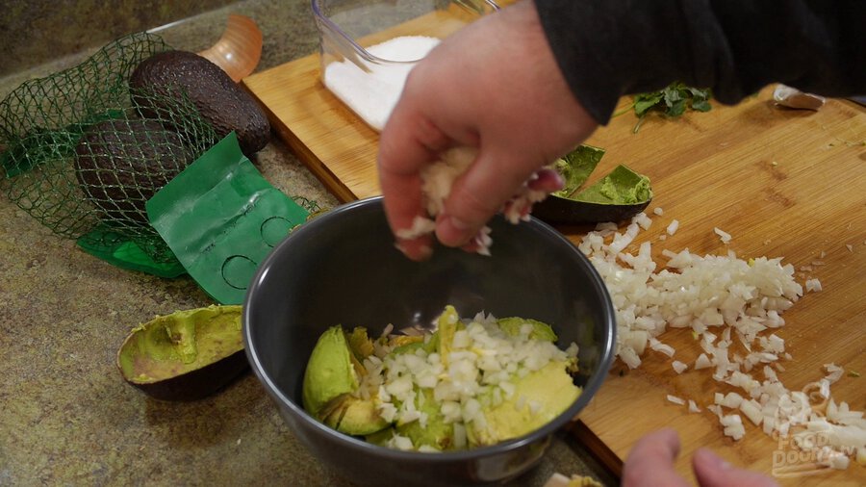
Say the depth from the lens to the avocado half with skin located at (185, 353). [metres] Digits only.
0.602
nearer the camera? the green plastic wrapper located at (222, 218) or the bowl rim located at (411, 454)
bowl rim
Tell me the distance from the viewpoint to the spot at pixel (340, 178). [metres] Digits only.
0.707
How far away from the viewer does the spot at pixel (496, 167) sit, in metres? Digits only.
0.472
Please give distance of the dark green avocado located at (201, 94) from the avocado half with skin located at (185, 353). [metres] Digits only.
0.184
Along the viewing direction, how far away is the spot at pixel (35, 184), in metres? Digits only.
0.724
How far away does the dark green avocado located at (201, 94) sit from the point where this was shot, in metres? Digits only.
0.711
